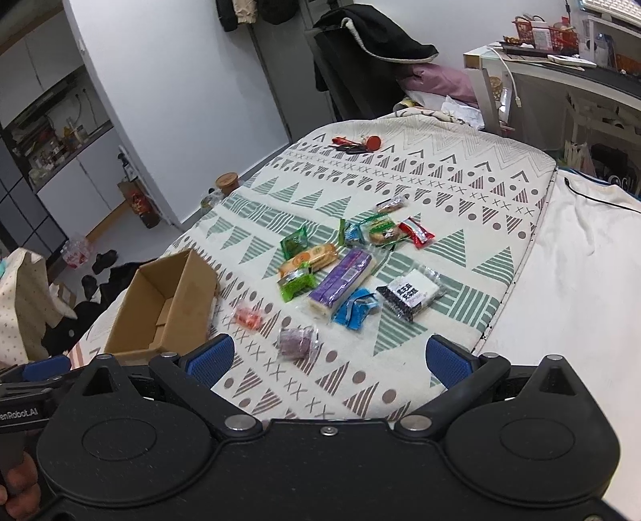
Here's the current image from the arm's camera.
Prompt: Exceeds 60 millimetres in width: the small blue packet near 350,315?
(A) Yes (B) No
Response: B

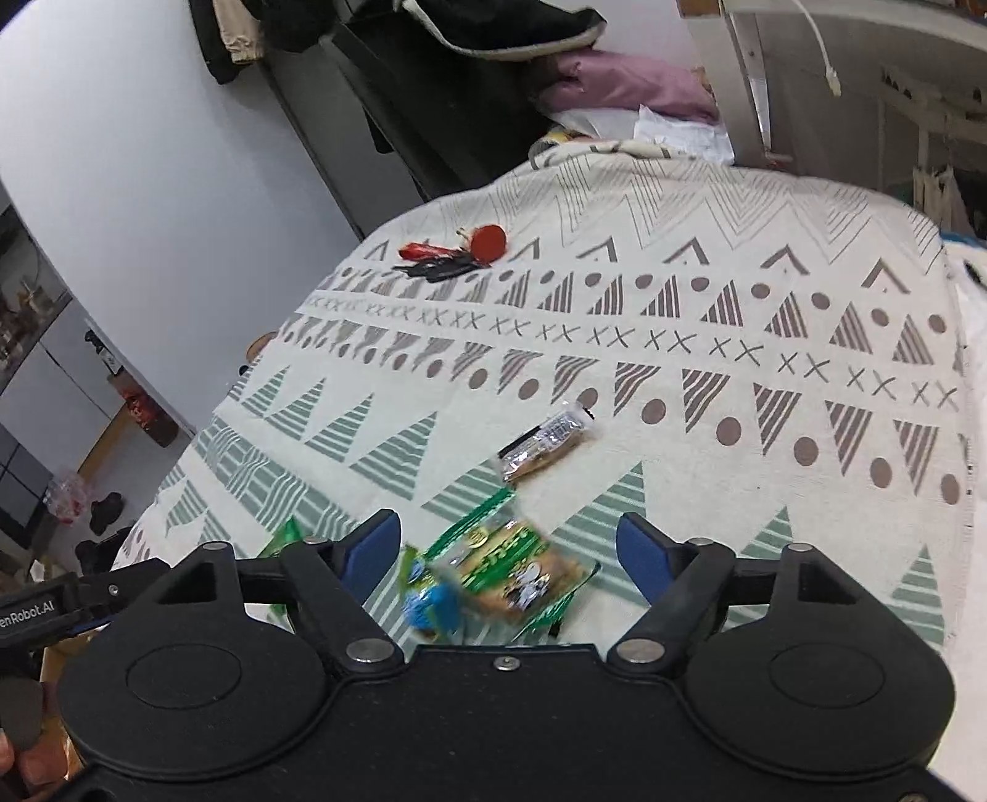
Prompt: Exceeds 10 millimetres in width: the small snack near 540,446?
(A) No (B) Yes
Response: B

